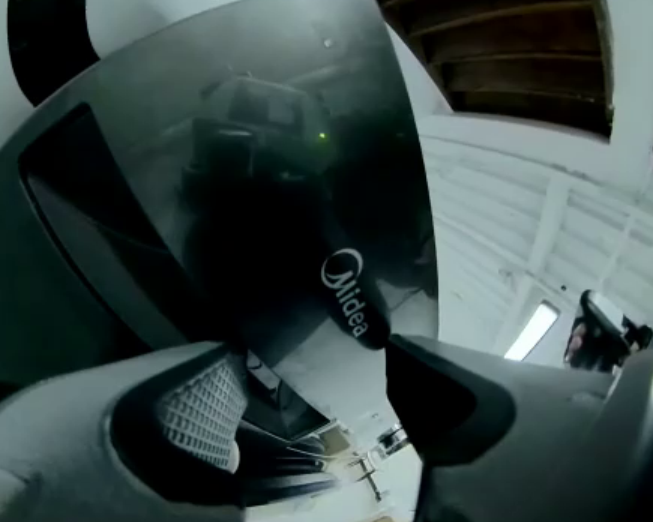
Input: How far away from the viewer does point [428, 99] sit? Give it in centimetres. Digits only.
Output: 150.3
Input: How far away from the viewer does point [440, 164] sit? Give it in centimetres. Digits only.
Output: 227.9
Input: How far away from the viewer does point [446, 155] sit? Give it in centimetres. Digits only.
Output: 212.1
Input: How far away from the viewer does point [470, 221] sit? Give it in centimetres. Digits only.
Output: 232.7
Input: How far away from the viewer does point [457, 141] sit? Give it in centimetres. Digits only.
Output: 161.9
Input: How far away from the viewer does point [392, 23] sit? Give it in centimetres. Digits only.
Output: 99.5
